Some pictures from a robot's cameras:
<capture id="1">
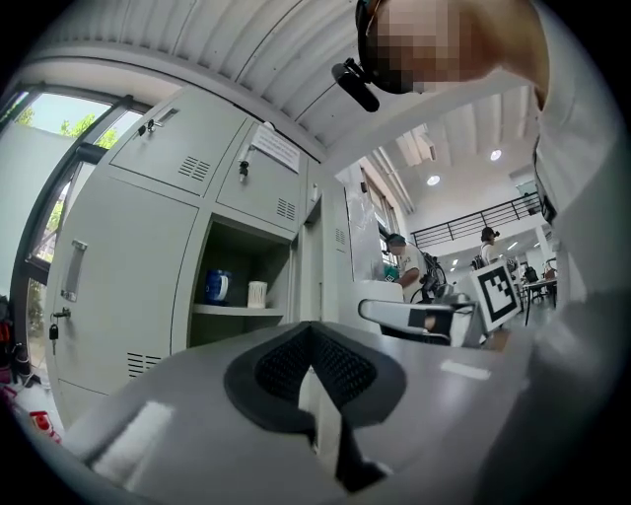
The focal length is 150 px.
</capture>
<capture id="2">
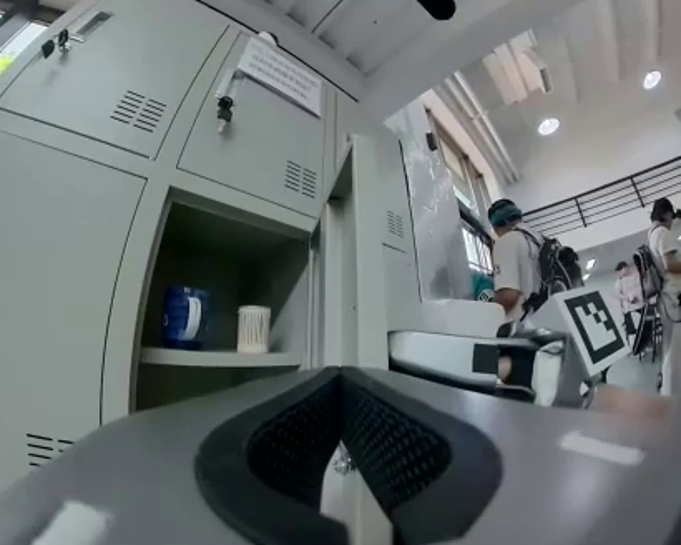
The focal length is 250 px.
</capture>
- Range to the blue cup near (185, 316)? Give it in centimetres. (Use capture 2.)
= 32.7
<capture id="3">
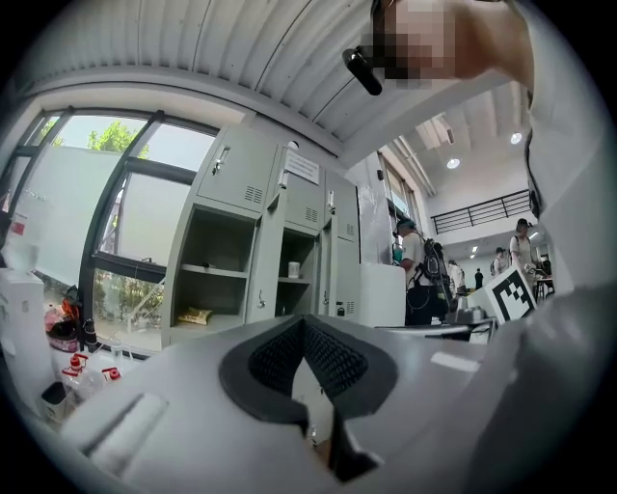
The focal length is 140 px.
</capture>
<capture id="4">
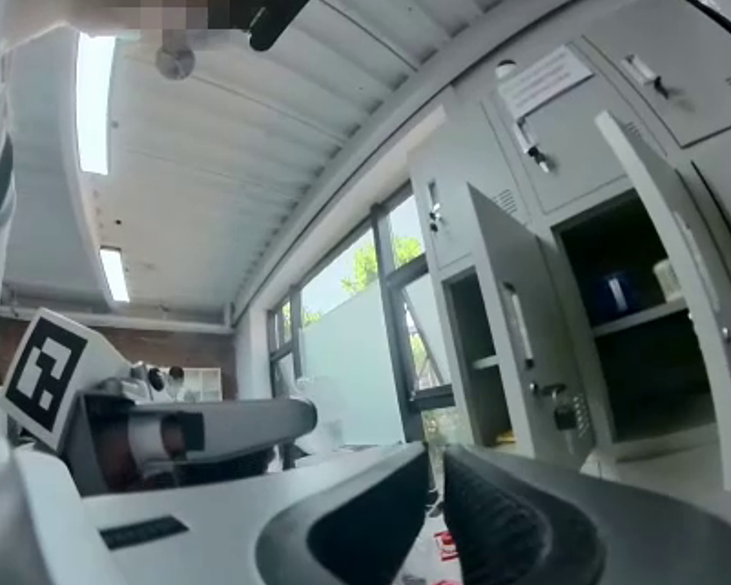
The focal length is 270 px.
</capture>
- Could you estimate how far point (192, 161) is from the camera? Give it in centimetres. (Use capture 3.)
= 105.0
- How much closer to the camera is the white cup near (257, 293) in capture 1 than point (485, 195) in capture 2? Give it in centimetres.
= 492.8
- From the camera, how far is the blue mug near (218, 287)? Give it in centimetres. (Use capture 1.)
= 32.8
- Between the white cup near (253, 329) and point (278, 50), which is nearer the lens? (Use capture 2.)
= white cup near (253, 329)
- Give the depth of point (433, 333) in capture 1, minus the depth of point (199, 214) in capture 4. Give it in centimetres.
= -240.3
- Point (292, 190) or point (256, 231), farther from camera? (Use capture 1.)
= point (292, 190)
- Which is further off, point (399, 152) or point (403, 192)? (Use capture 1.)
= point (403, 192)
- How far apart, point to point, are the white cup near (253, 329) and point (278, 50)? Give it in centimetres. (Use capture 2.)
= 63.9
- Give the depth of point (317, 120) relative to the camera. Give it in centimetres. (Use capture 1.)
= 132.6
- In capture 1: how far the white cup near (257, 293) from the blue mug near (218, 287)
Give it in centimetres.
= 11.0
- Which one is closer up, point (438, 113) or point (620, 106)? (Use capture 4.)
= point (620, 106)
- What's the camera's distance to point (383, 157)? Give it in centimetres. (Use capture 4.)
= 179.9
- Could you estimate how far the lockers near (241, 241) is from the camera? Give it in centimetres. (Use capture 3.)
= 70.7
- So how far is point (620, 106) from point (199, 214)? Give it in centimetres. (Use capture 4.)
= 302.5
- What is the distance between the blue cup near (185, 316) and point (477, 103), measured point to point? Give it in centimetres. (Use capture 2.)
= 549.9
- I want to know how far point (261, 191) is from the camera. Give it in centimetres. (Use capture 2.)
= 38.0
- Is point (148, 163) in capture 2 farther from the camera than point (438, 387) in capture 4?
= No.
